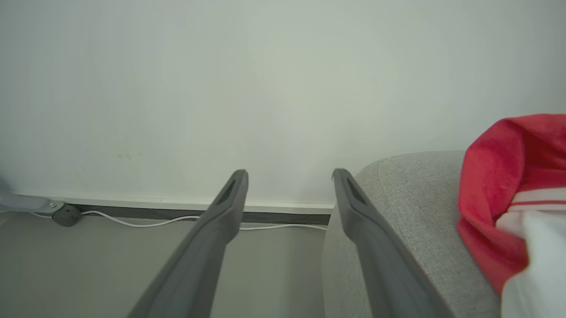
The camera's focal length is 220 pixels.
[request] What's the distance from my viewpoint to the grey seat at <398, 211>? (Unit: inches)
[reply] Approximately 7.6 inches.
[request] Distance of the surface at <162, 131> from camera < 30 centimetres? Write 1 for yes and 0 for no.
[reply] 0
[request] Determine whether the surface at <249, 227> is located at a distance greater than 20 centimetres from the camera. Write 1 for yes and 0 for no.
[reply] 1
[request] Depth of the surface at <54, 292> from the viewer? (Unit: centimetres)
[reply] Depth: 39.9 centimetres.
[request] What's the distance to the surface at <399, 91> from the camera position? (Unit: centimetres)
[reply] Its depth is about 36.4 centimetres.
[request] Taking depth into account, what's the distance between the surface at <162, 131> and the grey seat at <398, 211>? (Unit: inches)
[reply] Somewhere around 16.5 inches.
